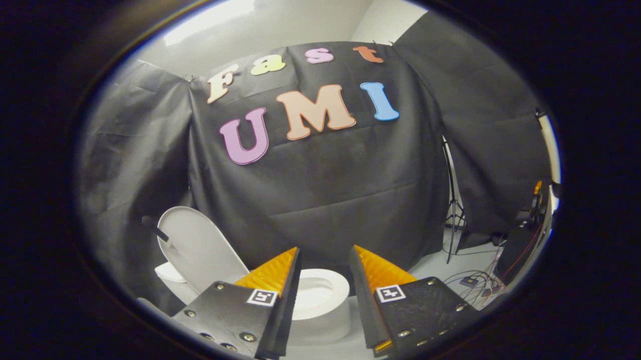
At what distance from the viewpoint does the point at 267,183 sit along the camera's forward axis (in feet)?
2.518

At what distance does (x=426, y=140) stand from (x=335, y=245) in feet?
2.663

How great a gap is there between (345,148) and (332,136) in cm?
9.2

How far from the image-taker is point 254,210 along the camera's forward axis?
0.771m

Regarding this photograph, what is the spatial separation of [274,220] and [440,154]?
1.037 metres

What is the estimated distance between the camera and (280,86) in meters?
0.736

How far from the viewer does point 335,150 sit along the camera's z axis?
756 mm

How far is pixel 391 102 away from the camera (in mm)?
747

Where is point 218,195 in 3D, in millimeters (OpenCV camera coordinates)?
(-584, 56, 773)

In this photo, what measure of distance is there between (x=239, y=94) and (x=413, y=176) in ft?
3.719

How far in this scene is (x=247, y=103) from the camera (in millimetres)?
748

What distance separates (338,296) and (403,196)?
0.598 meters

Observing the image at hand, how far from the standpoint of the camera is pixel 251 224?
773mm

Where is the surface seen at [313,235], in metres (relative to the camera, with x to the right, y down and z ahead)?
(-0.053, 0.272, 0.764)

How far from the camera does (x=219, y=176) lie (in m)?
0.775

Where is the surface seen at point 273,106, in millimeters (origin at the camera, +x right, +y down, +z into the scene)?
(-267, -484, 742)

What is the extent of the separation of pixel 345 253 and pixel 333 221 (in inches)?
8.20

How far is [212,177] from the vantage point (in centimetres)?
77.1
